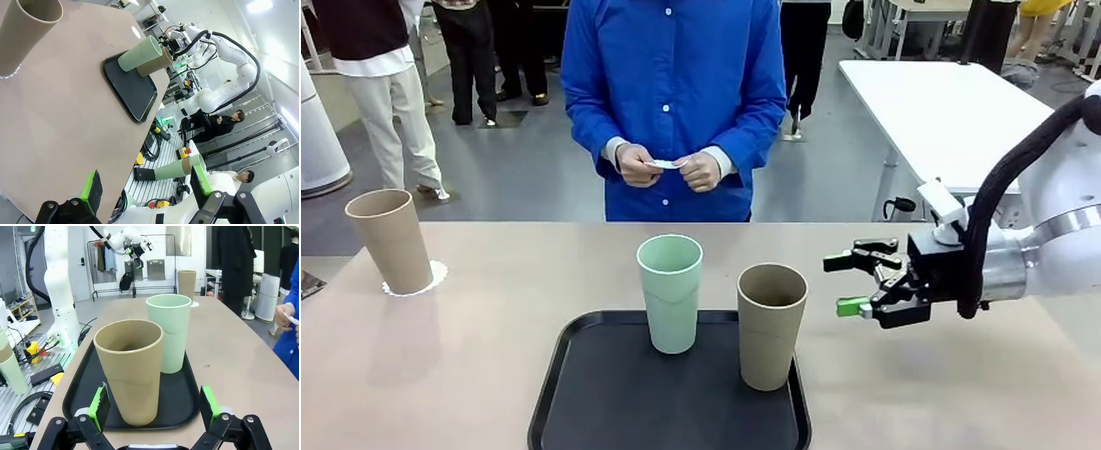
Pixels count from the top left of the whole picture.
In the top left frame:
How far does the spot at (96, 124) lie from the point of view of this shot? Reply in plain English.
Roughly 413 mm from the viewpoint.
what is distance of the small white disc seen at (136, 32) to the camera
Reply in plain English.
986 mm, roughly.
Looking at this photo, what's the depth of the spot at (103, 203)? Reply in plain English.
It's 329 mm away.
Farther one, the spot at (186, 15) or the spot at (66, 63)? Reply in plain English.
The spot at (186, 15), I'd say.
